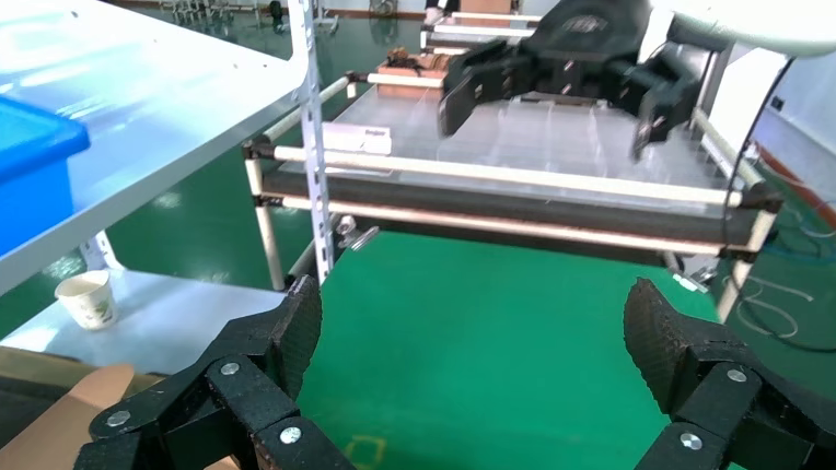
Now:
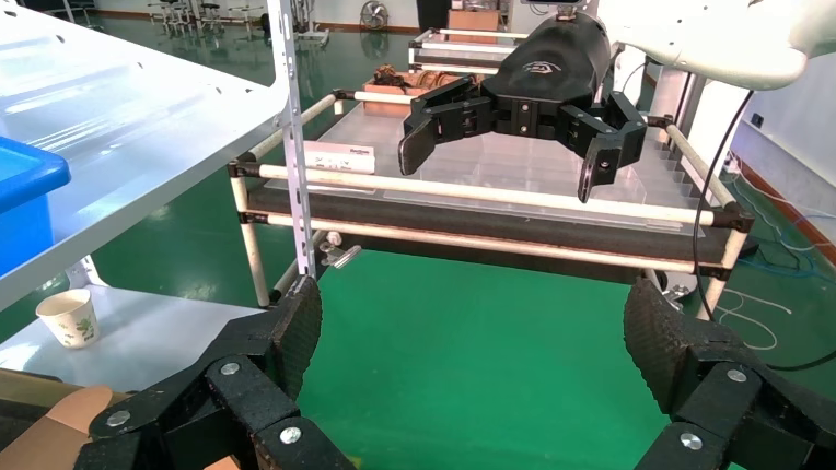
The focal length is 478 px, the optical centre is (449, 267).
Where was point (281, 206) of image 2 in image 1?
[297, 188]
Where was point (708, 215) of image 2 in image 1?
[736, 196]
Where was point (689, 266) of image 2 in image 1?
[714, 248]
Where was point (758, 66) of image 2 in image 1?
[802, 32]
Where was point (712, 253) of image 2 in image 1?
[738, 235]
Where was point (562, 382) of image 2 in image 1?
[587, 364]
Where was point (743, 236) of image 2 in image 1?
[772, 217]
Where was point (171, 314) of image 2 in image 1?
[187, 297]
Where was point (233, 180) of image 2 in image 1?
[248, 162]
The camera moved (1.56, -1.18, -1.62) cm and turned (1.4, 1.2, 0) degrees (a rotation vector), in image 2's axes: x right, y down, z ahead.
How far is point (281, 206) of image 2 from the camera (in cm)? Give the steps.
In image 1: (297, 188)
Lens distortion: small
With the camera's turn undone = (297, 188) rotated by (-1.4, -1.2, 0) degrees = (286, 199)
Parallax in y = 199 − 206 = -7 px, too small to triangulate
Depth ≈ 108.8 cm
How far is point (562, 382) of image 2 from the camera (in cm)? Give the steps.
In image 1: (587, 364)
Lens distortion: small
With the camera's turn undone = (587, 364) rotated by (-1.4, -1.2, 0) degrees = (577, 376)
Parallax in x = 577 − 562 = 15 px
Pixels from centre = 577 − 449 = 128 px
Depth = (focal length × move right − pixels from centre × move ahead) / parallax = (478 × 1.56 − 128 × (-1.62)) / 15 = (745.68 − (-207.36)) / 15 = 953.04 / 15 = 63.5 cm
